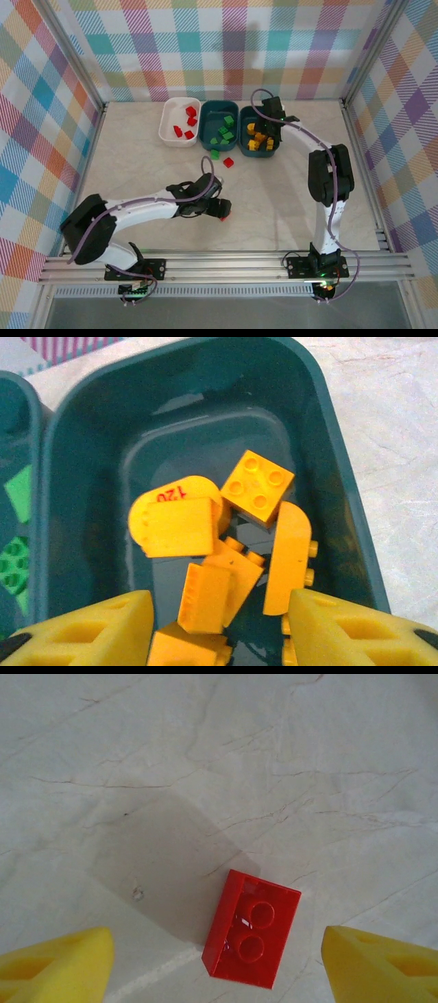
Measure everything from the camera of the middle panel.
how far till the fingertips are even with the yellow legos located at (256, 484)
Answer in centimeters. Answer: 7.3cm.
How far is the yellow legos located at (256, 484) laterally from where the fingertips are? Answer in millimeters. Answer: 21mm right.
